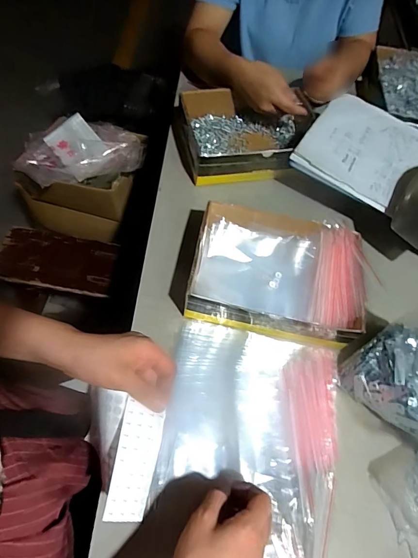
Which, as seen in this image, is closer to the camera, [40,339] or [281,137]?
[40,339]

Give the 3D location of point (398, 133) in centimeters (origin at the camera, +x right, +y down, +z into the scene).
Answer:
(35.0, -26.9, 68.0)

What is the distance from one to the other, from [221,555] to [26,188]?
1076mm

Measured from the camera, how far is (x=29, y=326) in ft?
1.233

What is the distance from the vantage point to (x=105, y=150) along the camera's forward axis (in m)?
0.987

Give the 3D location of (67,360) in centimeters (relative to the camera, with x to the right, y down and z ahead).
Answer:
(-14.4, 8.3, 37.6)

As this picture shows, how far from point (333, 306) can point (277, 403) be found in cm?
16.1

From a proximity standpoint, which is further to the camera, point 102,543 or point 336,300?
point 336,300

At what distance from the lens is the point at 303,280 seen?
1.906 feet

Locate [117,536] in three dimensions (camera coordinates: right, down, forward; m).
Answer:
(-0.104, 0.291, 0.416)

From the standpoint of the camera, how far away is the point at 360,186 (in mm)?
621

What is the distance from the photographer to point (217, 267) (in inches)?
22.95

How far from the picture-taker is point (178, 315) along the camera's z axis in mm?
554

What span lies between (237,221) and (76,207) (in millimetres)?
653

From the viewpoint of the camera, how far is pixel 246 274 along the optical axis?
1.941ft

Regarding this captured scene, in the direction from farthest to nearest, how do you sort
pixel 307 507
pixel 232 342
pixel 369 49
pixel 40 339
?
1. pixel 369 49
2. pixel 232 342
3. pixel 307 507
4. pixel 40 339

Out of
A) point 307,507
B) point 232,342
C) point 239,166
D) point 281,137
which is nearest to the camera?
point 307,507

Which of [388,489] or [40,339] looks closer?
[40,339]

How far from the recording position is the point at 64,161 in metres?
0.988

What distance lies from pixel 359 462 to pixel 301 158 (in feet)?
1.551

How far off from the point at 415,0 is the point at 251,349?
4.380ft

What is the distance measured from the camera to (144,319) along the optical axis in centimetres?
54.8

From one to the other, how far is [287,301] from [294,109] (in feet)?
1.174
